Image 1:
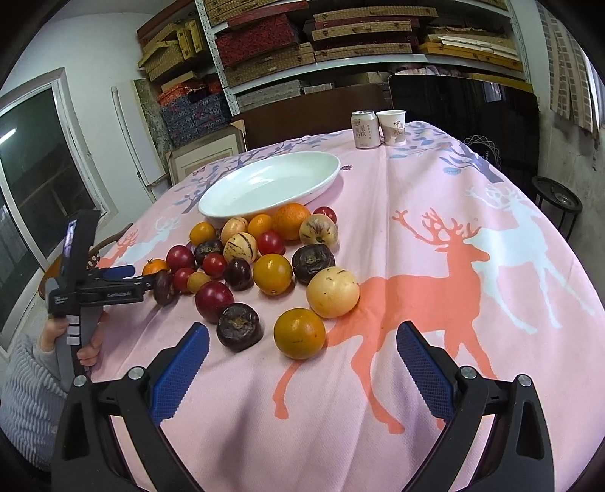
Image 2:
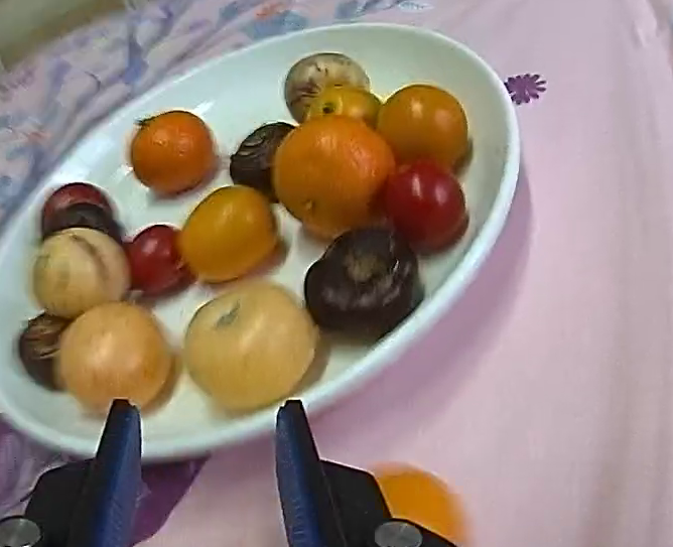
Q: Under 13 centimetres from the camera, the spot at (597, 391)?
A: No
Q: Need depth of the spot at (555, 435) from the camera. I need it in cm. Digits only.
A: 17.2
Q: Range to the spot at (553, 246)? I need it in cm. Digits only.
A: 21.9
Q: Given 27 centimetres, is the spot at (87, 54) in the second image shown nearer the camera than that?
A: No
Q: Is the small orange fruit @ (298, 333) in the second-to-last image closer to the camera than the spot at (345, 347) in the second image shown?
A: Yes
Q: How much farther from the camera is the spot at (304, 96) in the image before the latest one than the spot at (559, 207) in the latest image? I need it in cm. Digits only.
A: 83.0
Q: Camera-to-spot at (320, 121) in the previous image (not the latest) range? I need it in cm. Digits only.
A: 112.6
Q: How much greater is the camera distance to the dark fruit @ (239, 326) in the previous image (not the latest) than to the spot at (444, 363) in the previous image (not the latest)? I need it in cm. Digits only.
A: 11.0
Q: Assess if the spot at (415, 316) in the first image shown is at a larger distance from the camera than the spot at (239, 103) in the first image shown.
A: No
